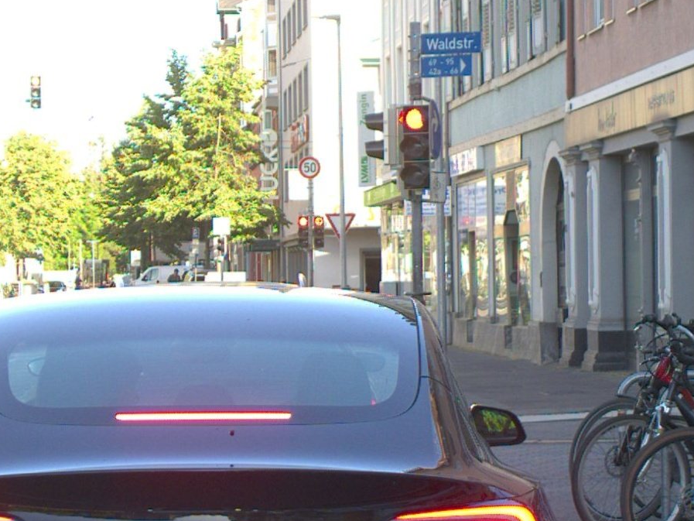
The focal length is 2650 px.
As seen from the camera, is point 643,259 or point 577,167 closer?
point 643,259

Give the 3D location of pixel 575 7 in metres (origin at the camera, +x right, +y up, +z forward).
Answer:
(3.60, 3.98, 42.35)

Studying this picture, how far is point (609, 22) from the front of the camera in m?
39.2

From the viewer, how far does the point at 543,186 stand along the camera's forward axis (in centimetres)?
4616

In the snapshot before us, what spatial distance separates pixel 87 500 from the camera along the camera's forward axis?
5.66 metres

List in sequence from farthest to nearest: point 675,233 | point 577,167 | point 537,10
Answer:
point 537,10, point 577,167, point 675,233

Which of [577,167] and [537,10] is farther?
[537,10]

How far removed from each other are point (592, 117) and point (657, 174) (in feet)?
8.82

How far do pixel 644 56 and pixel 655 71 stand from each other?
0.90 meters

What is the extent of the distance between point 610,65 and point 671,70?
5.23 m

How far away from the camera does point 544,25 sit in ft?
149

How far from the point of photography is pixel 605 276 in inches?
1549

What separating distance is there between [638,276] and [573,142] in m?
5.08

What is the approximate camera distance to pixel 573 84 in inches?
1661

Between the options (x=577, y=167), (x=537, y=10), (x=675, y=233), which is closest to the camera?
(x=675, y=233)

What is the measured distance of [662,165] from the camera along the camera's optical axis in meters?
35.3

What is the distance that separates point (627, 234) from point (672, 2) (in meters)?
4.36

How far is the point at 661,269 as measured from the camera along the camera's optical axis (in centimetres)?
3755

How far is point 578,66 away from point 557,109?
198 centimetres

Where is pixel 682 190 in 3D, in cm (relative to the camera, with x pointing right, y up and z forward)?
(412, 86, 3296)

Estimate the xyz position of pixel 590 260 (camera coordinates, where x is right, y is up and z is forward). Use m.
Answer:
(3.61, 0.00, 39.61)

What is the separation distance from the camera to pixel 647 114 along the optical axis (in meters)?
35.4
